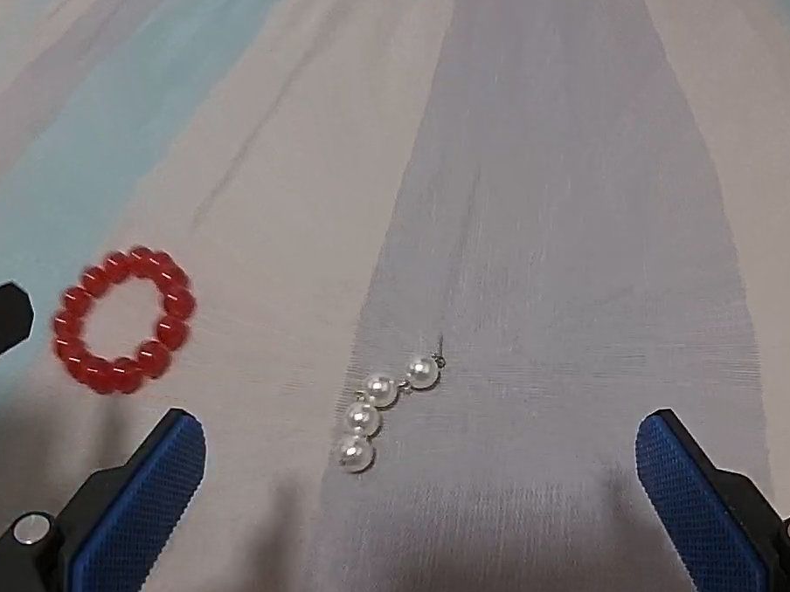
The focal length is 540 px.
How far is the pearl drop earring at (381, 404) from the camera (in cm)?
18.1
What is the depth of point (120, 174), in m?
0.275
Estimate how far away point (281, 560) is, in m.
0.147
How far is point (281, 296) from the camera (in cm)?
20.8
